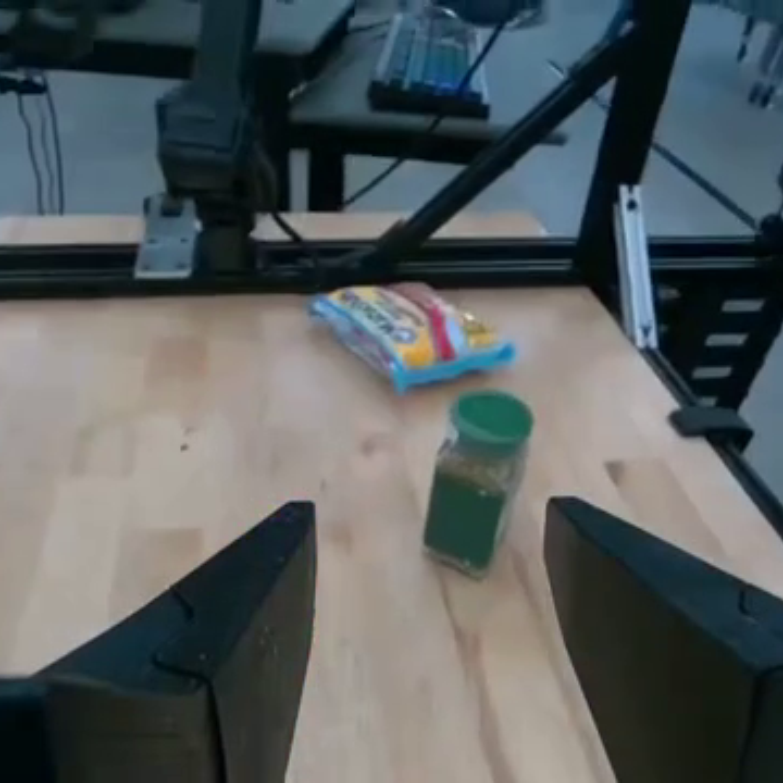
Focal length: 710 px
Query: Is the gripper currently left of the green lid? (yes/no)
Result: yes
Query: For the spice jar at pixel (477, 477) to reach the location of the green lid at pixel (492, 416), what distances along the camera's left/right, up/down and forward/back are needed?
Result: 0.8 cm right, then 3.2 cm up, then 0.2 cm back
